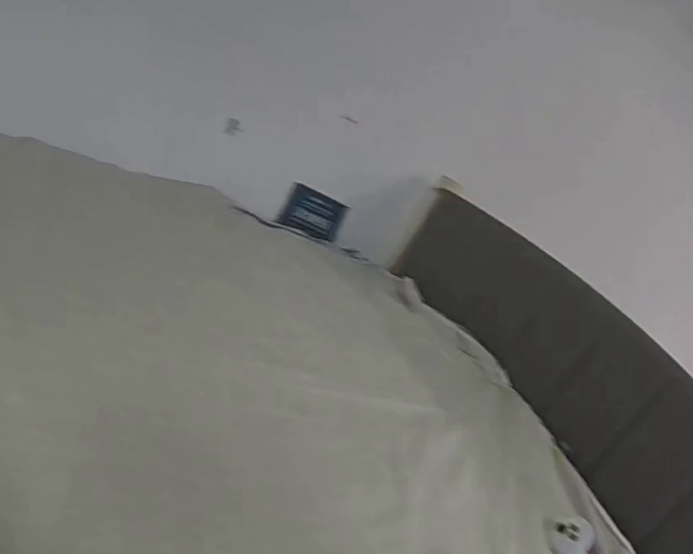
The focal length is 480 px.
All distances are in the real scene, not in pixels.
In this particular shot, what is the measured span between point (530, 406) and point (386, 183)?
733 millimetres

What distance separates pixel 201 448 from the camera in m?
0.337

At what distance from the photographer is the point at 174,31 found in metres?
0.952

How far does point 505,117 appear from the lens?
146.9 centimetres

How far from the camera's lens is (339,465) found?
431 mm

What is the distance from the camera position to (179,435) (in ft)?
1.093

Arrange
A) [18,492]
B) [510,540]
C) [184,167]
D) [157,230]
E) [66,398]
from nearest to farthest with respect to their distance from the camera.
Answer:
[18,492]
[66,398]
[510,540]
[157,230]
[184,167]

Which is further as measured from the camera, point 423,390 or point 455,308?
point 455,308

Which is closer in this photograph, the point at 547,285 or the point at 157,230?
the point at 157,230

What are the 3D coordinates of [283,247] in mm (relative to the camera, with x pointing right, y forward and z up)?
(-127, 987, 60)

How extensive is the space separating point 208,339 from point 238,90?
795 mm

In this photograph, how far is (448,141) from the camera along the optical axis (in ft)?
4.654

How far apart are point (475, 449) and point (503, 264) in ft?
1.831

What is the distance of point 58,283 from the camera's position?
1.329ft

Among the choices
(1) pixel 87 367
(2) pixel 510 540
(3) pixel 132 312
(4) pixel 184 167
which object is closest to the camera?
(1) pixel 87 367

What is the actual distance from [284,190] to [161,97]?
1.300ft

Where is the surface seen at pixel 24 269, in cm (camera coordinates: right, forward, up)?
(-30.6, 39.1, 2.0)

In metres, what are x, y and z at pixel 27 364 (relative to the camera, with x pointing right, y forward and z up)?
(-0.232, 0.291, -0.059)

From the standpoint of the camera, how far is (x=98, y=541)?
0.213 meters

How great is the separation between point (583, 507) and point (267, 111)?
105.6cm

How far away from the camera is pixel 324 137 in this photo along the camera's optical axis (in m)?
1.240

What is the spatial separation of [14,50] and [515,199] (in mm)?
1527

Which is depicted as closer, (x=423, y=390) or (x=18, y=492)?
(x=18, y=492)
